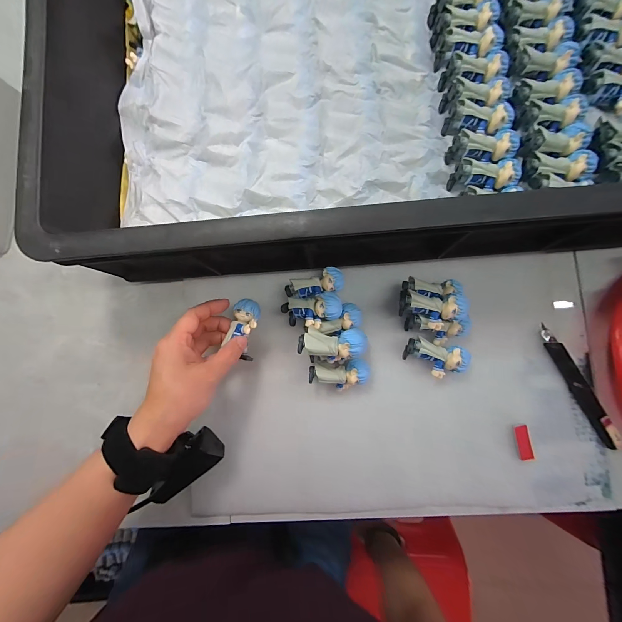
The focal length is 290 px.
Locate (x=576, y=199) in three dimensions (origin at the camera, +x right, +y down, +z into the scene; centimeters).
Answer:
(18.0, -7.6, 19.6)

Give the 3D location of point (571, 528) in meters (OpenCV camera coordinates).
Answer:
(0.514, 0.429, 0.572)

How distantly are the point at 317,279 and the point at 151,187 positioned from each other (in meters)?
0.200

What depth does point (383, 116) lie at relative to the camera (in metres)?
0.305

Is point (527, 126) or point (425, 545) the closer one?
point (527, 126)

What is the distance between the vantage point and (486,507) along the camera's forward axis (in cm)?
30.3

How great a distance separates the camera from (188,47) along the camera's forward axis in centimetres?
33.2

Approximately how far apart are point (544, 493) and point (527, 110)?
380 millimetres

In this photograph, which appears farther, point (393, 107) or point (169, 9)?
point (169, 9)

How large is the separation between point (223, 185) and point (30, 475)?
0.399 metres

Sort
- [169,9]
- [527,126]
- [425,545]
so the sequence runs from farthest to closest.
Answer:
1. [425,545]
2. [169,9]
3. [527,126]

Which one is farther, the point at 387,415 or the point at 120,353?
the point at 120,353

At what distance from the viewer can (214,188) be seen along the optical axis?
0.311 m

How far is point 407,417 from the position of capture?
315mm

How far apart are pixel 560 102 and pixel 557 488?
383mm

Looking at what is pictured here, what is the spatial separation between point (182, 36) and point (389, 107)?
0.254 meters

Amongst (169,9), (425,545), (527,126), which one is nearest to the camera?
(527,126)

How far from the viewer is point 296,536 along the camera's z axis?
0.431 metres

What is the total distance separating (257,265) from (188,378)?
135 millimetres

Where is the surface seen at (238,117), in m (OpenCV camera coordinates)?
(-0.079, -0.212, 0.319)

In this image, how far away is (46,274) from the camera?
358 millimetres

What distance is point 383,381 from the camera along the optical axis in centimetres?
31.9

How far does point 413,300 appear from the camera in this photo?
0.906ft
